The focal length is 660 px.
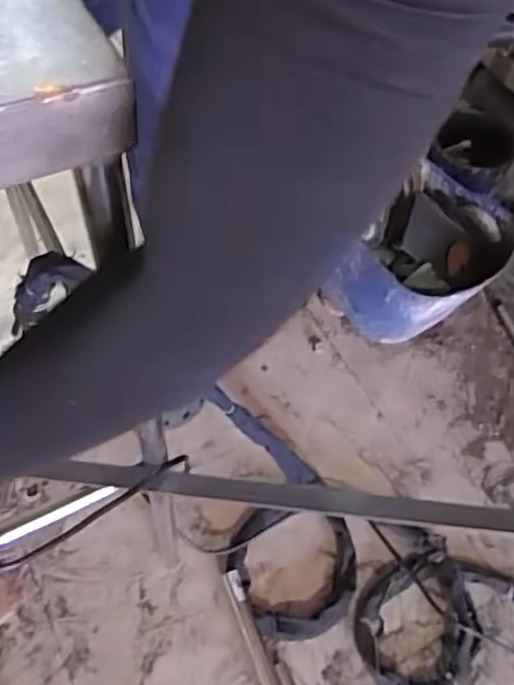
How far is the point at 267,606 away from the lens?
97.4 centimetres

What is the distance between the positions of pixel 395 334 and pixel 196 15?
997mm

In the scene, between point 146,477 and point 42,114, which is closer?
point 42,114

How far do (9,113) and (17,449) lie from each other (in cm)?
17.4

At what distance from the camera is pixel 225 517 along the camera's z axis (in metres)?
1.038

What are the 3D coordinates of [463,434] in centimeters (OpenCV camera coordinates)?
(35.7, 15.5, 116.8)

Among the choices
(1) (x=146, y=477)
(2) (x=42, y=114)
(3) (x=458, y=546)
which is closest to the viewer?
(2) (x=42, y=114)

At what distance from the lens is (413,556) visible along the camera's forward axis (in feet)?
3.363

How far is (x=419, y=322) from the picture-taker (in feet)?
3.706

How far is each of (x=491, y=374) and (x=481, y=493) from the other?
0.237 m

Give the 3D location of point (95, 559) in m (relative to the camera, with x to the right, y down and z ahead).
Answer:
(-0.240, 0.317, 0.992)

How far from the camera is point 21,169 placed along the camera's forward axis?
0.264m

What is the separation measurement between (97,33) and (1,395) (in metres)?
0.195

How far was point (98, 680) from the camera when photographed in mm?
913

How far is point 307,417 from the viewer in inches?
45.31

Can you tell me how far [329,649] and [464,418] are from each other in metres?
0.454

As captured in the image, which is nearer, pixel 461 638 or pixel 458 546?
pixel 461 638

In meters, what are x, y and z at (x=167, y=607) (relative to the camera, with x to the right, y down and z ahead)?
(-0.131, 0.375, 0.971)

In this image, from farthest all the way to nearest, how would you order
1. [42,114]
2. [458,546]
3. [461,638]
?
[458,546]
[461,638]
[42,114]

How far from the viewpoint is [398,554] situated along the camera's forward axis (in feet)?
3.385

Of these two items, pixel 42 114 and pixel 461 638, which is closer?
pixel 42 114

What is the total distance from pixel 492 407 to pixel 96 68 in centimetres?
109.0

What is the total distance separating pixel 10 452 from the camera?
1.115 ft
